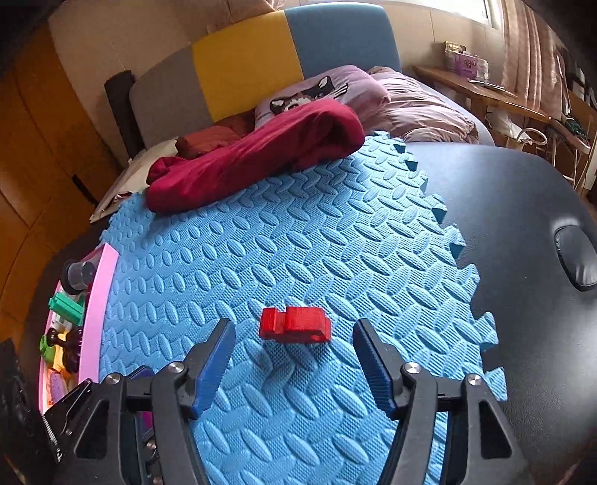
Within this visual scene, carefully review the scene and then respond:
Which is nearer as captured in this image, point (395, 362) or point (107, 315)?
point (395, 362)

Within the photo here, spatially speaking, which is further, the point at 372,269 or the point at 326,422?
the point at 372,269

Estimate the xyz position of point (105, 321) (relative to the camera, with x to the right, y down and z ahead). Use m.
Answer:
(-0.241, 0.078, 0.214)

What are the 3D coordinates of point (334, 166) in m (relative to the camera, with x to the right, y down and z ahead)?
(0.052, -0.119, 0.271)

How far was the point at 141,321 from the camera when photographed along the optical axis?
200mm

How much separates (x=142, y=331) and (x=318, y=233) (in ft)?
0.679

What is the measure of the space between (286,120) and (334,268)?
0.680 ft

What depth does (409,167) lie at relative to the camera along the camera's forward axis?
0.808ft

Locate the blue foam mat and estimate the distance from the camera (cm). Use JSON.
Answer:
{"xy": [299, 254], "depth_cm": 20.4}

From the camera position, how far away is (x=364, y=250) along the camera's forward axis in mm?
191

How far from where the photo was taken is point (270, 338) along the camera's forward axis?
0.481ft

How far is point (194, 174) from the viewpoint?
28.2 centimetres

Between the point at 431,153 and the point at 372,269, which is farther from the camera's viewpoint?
the point at 431,153

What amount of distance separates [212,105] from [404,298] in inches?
36.06

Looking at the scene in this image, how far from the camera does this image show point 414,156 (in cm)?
27.0

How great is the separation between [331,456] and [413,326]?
106mm

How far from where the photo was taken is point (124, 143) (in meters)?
0.823

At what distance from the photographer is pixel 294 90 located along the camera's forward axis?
1.889 ft
